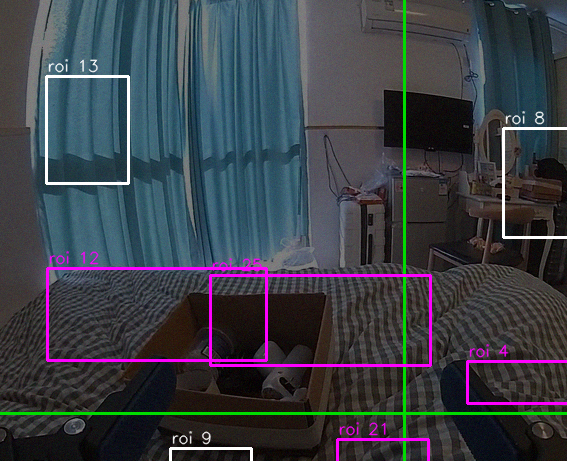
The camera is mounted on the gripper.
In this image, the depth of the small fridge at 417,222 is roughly 1972 millimeters.
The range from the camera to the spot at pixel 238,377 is 389 millimeters.
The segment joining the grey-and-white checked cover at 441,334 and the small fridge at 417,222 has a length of 1664 millimeters.
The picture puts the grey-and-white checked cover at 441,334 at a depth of 445 millimeters.
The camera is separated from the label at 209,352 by 404 millimeters.
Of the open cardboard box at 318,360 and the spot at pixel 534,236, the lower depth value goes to the open cardboard box at 318,360.
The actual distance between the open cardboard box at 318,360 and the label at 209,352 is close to 169 millimeters.
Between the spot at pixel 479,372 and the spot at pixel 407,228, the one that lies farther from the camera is the spot at pixel 407,228.
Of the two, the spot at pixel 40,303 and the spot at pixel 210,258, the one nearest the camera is the spot at pixel 40,303.
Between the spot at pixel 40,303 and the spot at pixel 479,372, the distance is 867 millimeters.
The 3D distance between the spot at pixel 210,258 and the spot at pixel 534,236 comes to 2651 millimeters.
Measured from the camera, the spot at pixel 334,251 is 2454 millimeters away.
